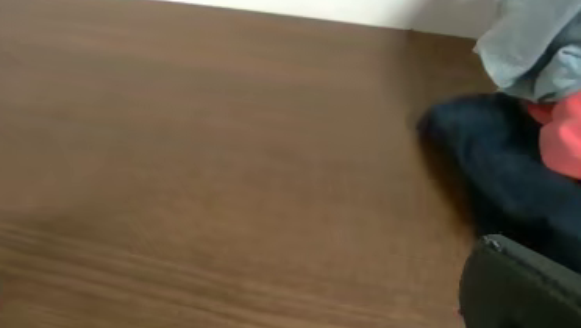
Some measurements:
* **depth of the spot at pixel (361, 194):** 38.0 centimeters.
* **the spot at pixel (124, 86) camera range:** 45.2 centimeters.
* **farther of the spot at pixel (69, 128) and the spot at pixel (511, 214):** The spot at pixel (69, 128).
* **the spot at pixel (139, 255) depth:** 30.9 centimeters.
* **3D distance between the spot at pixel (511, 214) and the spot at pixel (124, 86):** 32.8 centimeters.
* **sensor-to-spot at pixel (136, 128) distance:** 40.4 centimeters.
